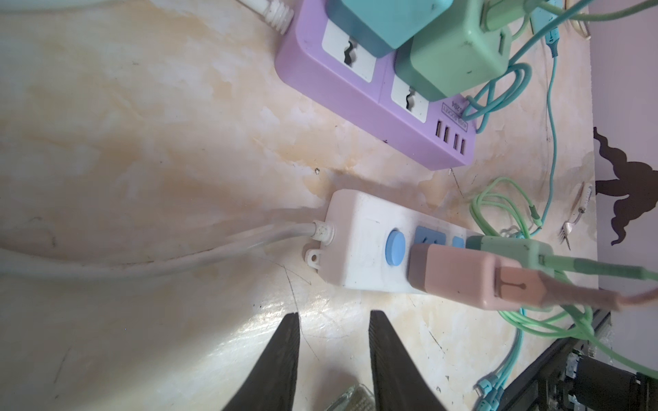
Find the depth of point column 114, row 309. 96 mm
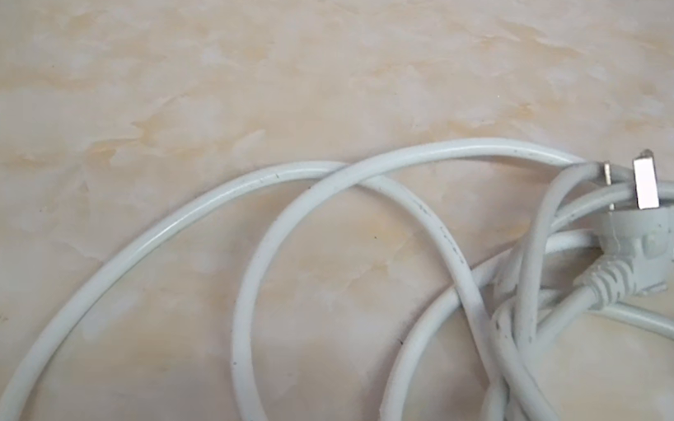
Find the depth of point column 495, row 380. 167 mm
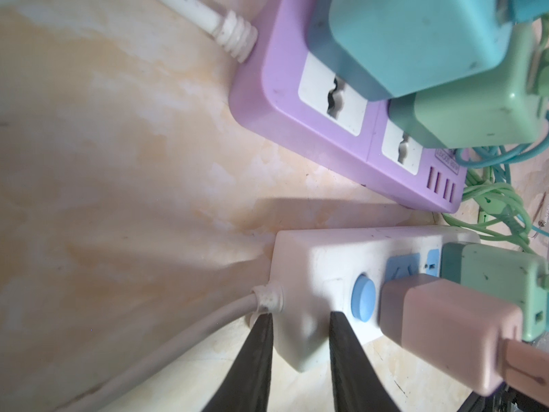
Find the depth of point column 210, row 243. 101 mm
